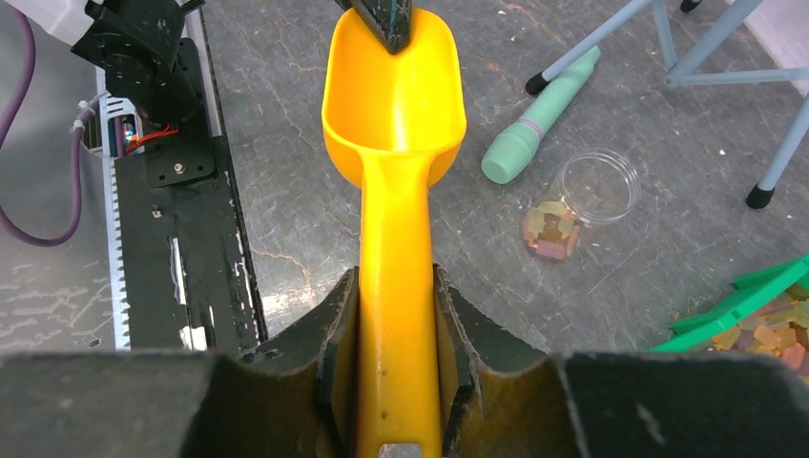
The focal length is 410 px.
- How much length does the jar @ (591, 196) have?
- 12.5 cm
- Would you mind estimating how wide the jar @ (591, 196) is?
- 5.4 cm
